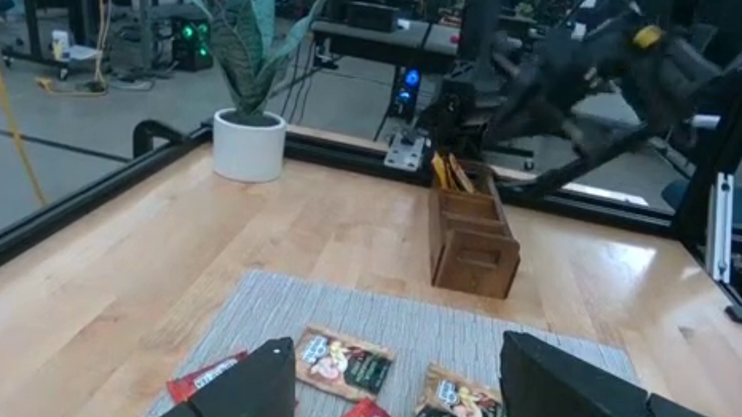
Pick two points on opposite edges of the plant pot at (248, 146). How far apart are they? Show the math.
True span ≈ 8.9 cm
Edge pixels: (214, 145), (283, 145)
Apparent span = 283 − 214 = 69 px
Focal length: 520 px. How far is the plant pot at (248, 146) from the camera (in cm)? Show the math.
Depth = focal length × true span / apparent span = 520 × 8.9 / 69 = 67.1 cm
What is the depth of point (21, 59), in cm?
387.7
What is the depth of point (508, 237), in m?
0.493
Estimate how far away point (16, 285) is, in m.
0.424
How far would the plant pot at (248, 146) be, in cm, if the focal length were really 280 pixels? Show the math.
Depth = focal length × true span / apparent span = 280 × 8.9 / 69 = 36.1 cm
